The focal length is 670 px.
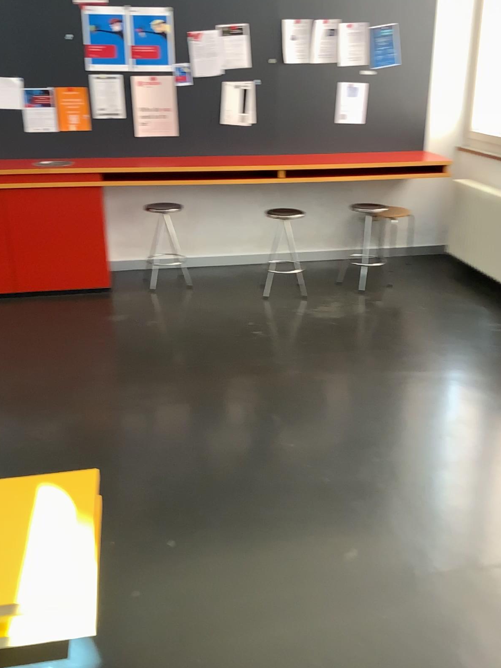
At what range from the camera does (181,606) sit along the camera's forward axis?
2.09 m

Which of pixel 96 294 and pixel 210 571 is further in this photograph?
pixel 96 294

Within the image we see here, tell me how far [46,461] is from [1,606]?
131cm

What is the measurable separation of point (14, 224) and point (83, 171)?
1.98 ft

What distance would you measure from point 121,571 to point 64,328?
7.42 ft

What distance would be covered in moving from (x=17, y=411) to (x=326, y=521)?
63.8 inches

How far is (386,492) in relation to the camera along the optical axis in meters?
2.62

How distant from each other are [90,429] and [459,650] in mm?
1819

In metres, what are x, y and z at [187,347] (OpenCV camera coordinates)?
(-0.36, 0.08, 3.94)

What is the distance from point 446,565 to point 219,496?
0.87m

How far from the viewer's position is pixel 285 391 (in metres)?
3.42

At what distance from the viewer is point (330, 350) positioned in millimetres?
3887

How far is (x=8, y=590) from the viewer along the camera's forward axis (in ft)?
5.22

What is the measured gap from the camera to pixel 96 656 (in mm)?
1930

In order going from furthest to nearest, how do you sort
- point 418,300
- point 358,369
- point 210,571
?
point 418,300, point 358,369, point 210,571

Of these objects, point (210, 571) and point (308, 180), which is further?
point (308, 180)

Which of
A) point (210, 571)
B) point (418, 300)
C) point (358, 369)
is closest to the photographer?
point (210, 571)

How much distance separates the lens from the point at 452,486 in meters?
2.65

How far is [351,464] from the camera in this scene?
2809mm

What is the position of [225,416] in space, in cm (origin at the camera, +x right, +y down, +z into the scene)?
(-12, 39, 320)

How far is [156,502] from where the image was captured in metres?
2.58

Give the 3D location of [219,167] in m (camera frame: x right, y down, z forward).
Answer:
(-0.22, -1.18, 4.74)

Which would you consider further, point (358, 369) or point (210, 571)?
point (358, 369)
